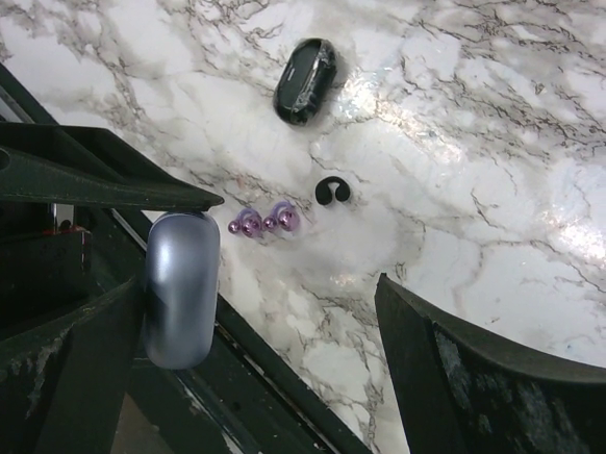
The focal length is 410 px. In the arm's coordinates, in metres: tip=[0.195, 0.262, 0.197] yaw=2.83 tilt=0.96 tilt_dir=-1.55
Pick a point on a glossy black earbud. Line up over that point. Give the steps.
Glossy black earbud: at (322, 191)
Spot straight below the gripper: (368, 264)
Error right in the picture ~ -0.032 m
Error up in the picture ~ 0.057 m
Picture right, in the arm's axes = (cos(yaw), sin(yaw)) = (cos(2.83), sin(2.83)) = (-0.952, 0.307)
Picture up, in the arm's axes = (-sin(yaw), cos(yaw)) = (-0.307, -0.952)
Move = error right * picture right + error up * picture up = -0.032 * (-0.952, 0.307) + 0.057 * (-0.307, -0.952) = (0.013, -0.064) m
Goal = tip + move = (0.195, 0.262) + (0.013, -0.064) = (0.208, 0.198) m
Distance to move = sqrt(0.013**2 + (-0.064)**2) = 0.065 m
Already lined up (within 0.02 m)? 0.065 >= 0.02, so no
